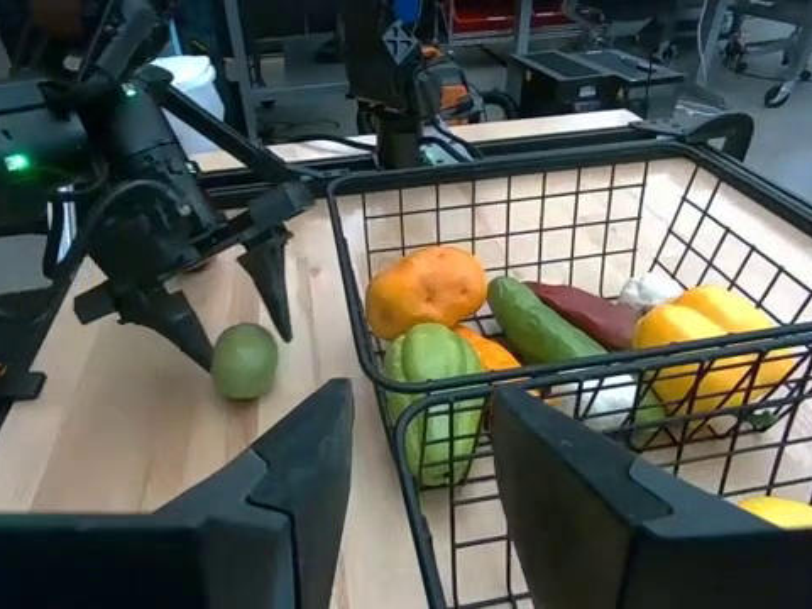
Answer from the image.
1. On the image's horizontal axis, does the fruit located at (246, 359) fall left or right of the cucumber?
left
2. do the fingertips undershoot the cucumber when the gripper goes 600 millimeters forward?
no
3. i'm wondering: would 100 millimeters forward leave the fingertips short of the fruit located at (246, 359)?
yes
